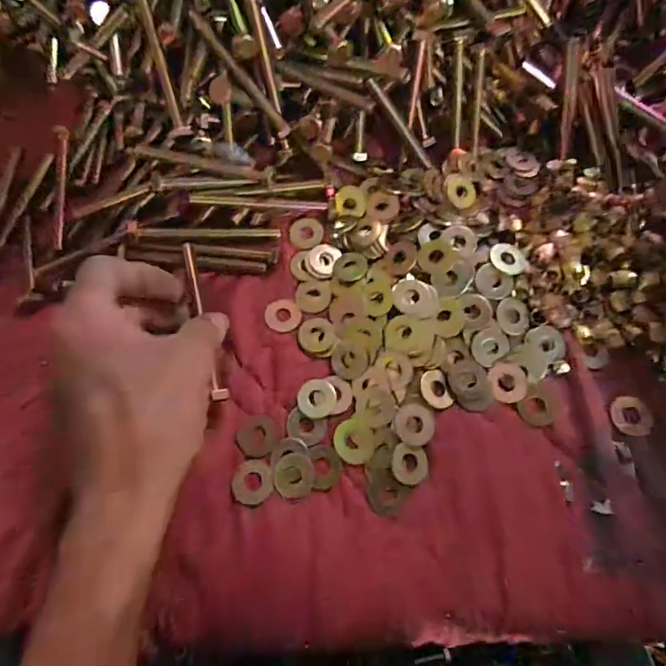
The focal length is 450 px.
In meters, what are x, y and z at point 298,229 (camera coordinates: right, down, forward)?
(-0.026, -0.078, 0.327)

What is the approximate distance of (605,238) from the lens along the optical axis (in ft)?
0.986

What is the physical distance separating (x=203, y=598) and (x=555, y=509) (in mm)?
203

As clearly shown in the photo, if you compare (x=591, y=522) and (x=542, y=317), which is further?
(x=542, y=317)

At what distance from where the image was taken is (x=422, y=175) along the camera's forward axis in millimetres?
327

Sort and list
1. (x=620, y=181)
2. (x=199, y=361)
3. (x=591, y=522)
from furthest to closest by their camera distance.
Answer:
(x=620, y=181) > (x=591, y=522) > (x=199, y=361)

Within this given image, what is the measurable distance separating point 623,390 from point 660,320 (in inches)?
2.01

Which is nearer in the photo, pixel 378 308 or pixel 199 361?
pixel 199 361

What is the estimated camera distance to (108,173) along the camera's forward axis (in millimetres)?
347

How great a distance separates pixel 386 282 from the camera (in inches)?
12.01

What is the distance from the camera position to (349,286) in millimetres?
312

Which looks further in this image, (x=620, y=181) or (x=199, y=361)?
(x=620, y=181)

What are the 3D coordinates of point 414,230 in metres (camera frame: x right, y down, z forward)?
(0.057, -0.073, 0.309)

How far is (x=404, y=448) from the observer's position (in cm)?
28.1

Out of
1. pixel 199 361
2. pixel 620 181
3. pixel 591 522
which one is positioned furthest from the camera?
pixel 620 181

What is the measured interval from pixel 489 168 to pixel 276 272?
0.185 meters

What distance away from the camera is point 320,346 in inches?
11.77

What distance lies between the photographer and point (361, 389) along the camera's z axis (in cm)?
28.9

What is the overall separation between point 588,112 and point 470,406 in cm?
23.9

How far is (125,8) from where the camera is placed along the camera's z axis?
1.045 feet

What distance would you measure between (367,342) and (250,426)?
91 mm

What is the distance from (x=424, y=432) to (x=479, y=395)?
1.68 inches

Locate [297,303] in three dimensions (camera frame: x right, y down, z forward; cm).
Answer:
(-2.5, -2.2, 31.0)
